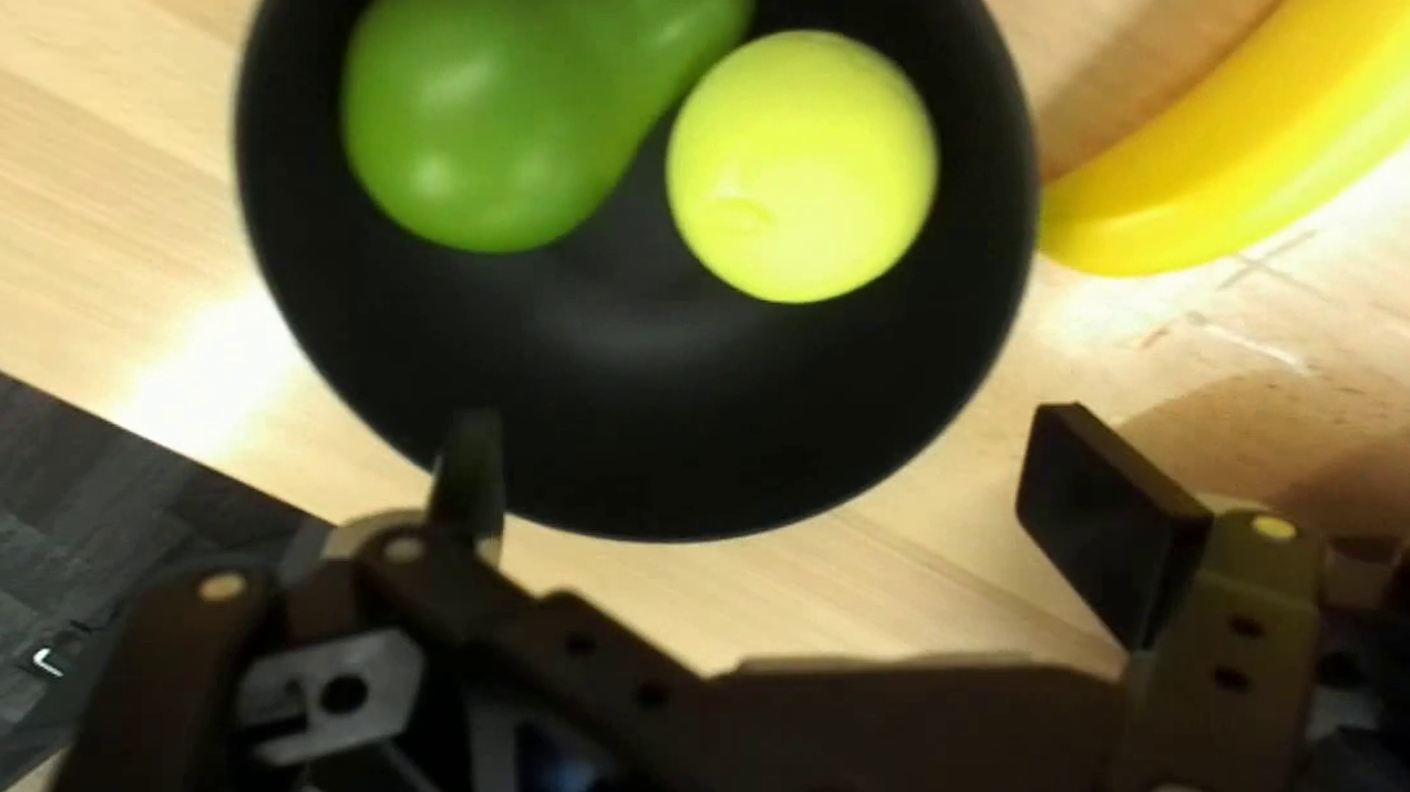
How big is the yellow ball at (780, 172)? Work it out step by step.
Physical span ≈ 5.6 cm
Endpoints: (672, 209), (929, 123)
Apparent span = √((929 - 672)² + (209 - 123)²) = 271 px
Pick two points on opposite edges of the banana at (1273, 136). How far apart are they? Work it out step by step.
Physical span ≈ 3.7 cm
Endpoints: (1215, 68), (1327, 200)
Apparent span = √((1327 - 1215)² + (200 - 68)²) = 173 px
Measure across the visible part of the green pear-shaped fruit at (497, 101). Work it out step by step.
Physical span ≈ 7.1 cm
Endpoints: (341, 101), (676, 101)
Apparent span = 676 - 341 = 335 px
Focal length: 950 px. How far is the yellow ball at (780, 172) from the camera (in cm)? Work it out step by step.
Distance = focal length · physical span / apparent span = 950 · 5.6 / 271 = 19.6 cm
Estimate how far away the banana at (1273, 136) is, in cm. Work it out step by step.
Distance = focal length · physical span / apparent span = 950 · 3.7 / 173 = 20.3 cm
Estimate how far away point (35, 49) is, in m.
0.26
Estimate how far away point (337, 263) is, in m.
0.24
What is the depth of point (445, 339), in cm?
27.4
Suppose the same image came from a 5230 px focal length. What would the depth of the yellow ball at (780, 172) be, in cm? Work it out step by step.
Distance = focal length · physical span / apparent span = 5230 · 5.6 / 271 = 108.1 cm
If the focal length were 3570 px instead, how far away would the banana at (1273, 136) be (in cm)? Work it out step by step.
Distance = focal length · physical span / apparent span = 3570 · 3.7 / 173 = 76.4 cm
